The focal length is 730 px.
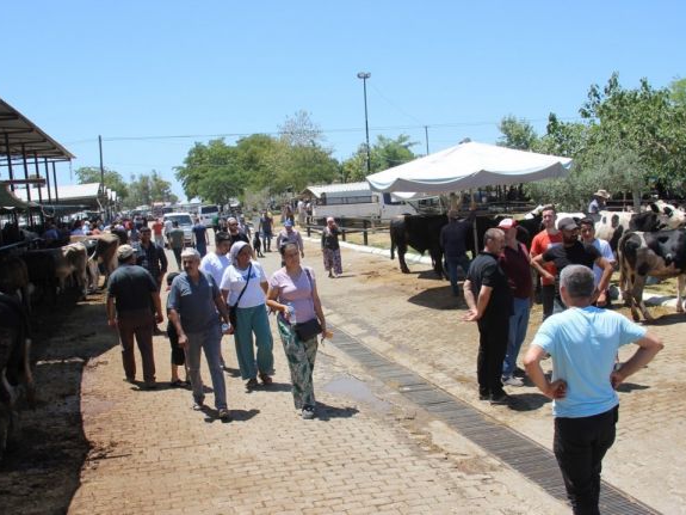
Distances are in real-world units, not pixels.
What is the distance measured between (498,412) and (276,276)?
8.74ft

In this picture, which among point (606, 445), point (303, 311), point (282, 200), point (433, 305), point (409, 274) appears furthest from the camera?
point (282, 200)

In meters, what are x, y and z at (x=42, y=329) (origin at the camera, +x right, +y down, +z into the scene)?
(-5.46, 1.30, 13.14)

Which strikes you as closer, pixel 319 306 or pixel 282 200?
pixel 319 306

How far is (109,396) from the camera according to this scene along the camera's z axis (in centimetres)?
851

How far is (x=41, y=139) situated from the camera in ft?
78.8

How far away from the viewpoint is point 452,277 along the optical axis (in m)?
14.1

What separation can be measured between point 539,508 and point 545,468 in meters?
0.83

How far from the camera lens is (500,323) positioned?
7329 mm

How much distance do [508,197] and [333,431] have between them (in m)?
36.7

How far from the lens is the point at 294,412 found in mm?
7631

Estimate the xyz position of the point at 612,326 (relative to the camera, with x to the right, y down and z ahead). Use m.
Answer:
(1.48, 0.38, 4.01)

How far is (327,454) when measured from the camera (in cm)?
635

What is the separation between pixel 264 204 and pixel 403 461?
68.6 meters

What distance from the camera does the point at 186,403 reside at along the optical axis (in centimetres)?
812

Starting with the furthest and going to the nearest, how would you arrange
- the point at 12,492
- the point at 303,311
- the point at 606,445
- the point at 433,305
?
1. the point at 433,305
2. the point at 303,311
3. the point at 12,492
4. the point at 606,445

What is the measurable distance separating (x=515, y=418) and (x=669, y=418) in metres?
1.38

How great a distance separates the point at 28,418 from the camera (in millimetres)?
7542

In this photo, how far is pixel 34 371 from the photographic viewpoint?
31.8 feet

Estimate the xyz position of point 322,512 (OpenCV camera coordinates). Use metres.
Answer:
(-0.14, 1.80, 5.16)

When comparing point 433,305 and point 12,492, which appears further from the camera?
point 433,305

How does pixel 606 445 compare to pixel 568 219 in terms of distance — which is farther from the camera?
pixel 568 219

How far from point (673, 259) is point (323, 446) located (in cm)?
654
